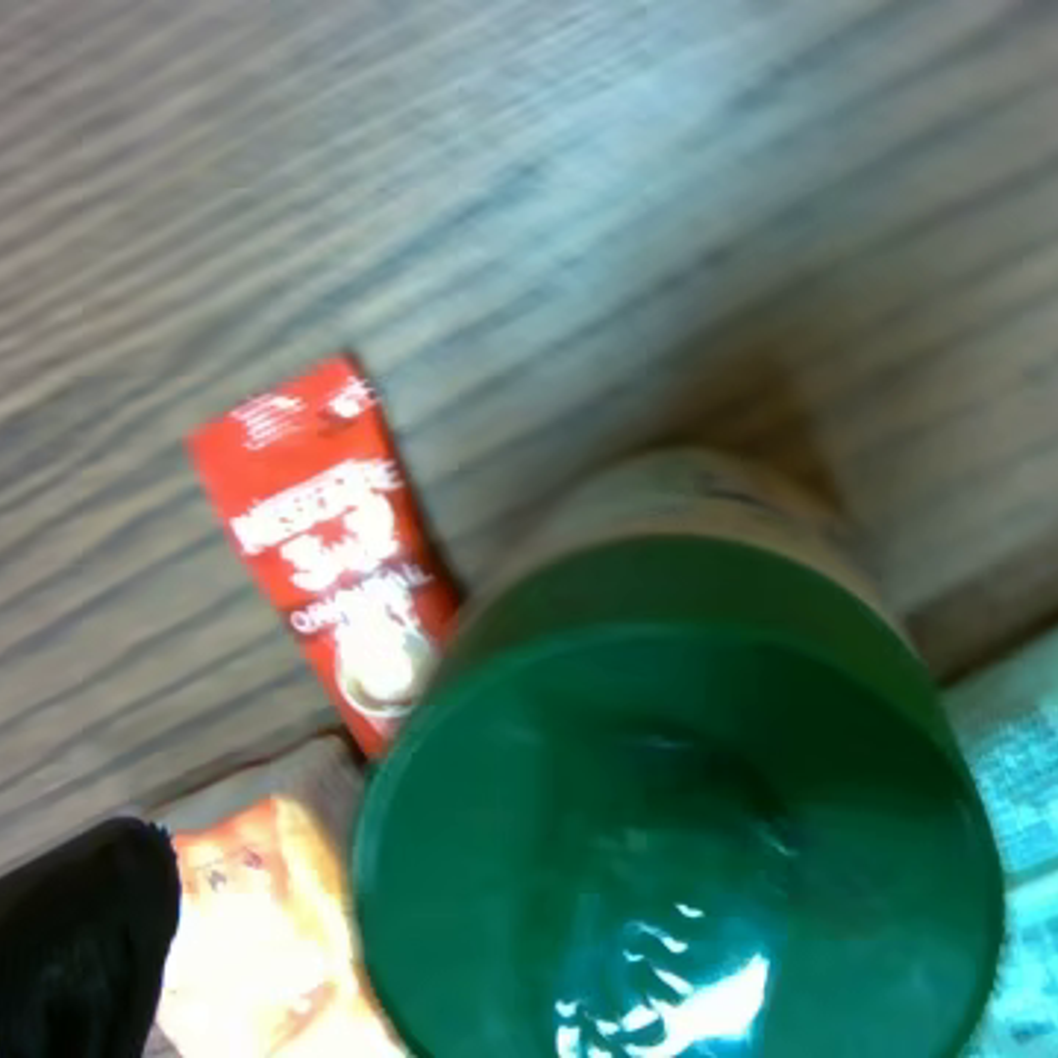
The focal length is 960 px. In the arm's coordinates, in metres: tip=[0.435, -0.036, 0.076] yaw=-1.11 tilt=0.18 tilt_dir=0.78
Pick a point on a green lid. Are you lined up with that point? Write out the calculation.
Green lid: at (677, 862)
Spot straight below the gripper: (636, 874)
Error right in the image: about 0.004 m
Error up in the image: about 0.006 m
Image right, in the arm's axes = (cos(yaw), sin(yaw)) = (cos(-1.11), sin(-1.11)) = (0.445, -0.896)
Image up, in the arm's axes = (-sin(yaw), cos(yaw)) = (0.896, 0.445)
Move = error right * image right + error up * image up = 0.004 * (0.445, -0.896) + 0.006 * (0.896, 0.445) = (0.007, -0.001) m
New position = tip + move = (0.435, -0.036) + (0.007, -0.001) = (0.442, -0.037) m
Distance to move = sqrt(0.007^2 + (-0.001)^2) = 0.007 m
Lined up (within 0.02 m)? 0.007 < 0.02, so yes
